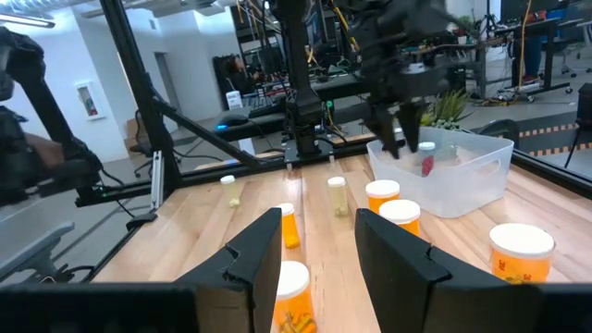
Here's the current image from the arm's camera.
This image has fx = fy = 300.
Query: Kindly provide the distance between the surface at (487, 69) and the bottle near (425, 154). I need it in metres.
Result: 4.21 meters
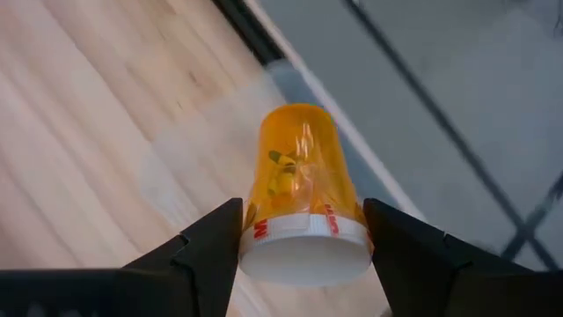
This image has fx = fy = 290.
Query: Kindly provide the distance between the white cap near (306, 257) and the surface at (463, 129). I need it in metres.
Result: 1.28 meters
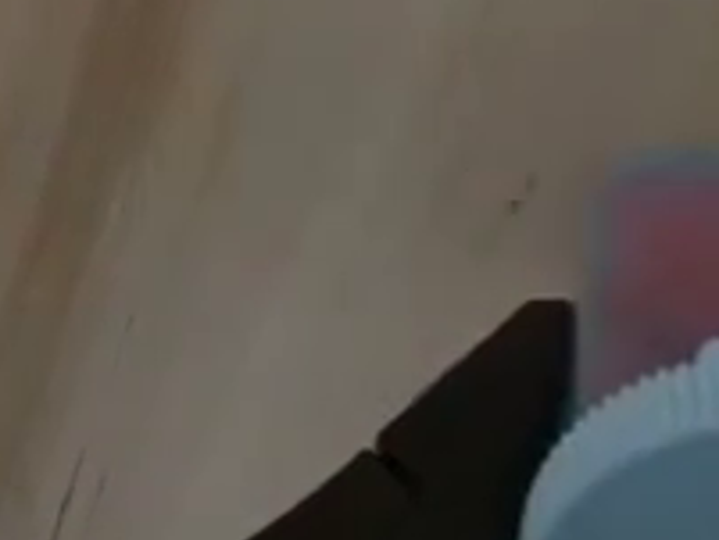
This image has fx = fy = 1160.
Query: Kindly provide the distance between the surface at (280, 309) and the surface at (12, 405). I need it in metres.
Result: 0.03 meters
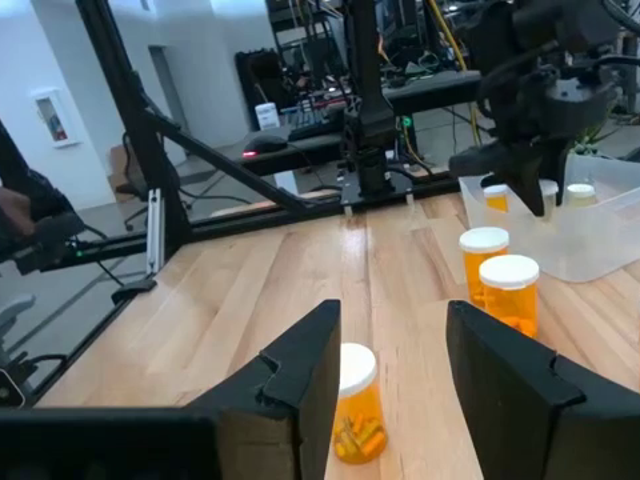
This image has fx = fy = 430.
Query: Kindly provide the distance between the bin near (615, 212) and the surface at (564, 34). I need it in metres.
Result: 0.16 meters
